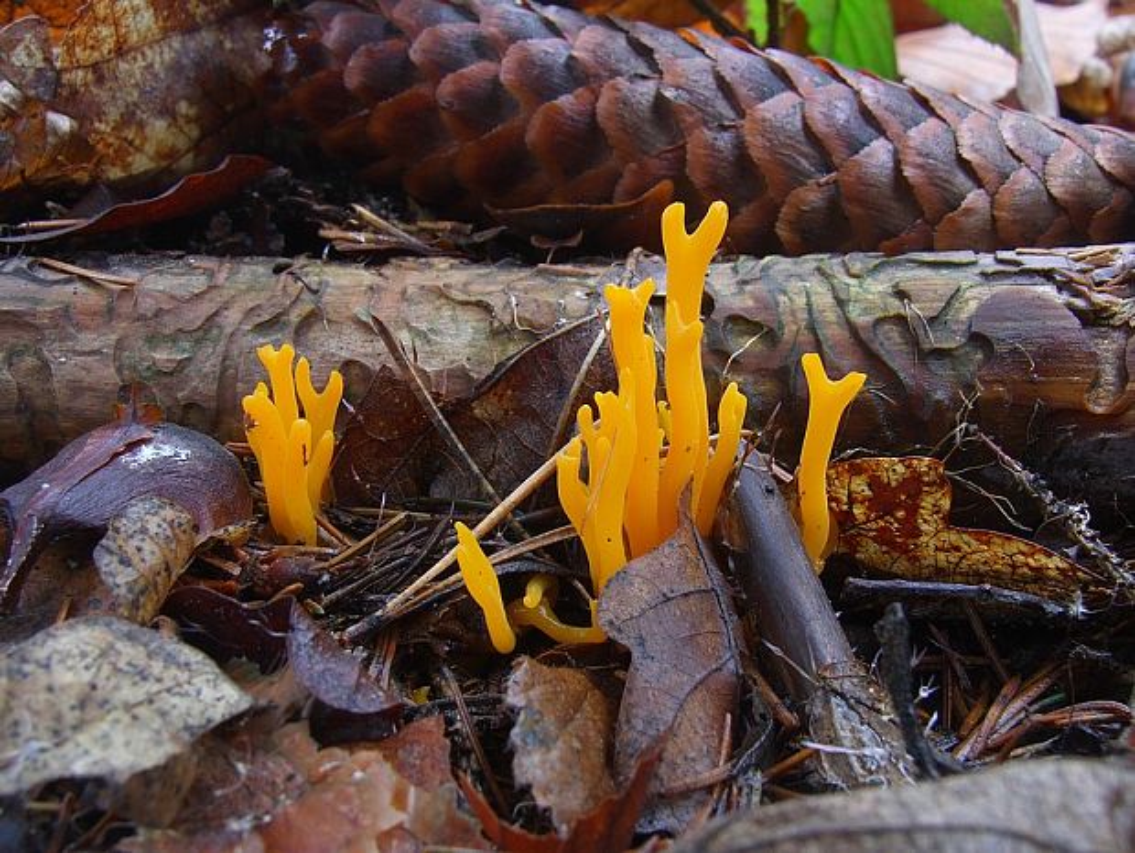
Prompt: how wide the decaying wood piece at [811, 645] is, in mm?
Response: It measures about 9 mm.

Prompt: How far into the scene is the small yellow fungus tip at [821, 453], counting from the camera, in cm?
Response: Somewhere near 19.9 cm.

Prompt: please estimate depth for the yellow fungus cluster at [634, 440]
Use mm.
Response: Somewhere near 186 mm.

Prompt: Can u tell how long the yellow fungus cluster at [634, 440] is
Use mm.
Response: About 56 mm.

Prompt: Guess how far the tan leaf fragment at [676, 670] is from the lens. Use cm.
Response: Estimated at 18.6 cm.

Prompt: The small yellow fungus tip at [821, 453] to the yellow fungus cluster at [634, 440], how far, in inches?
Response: Around 1.1 in.

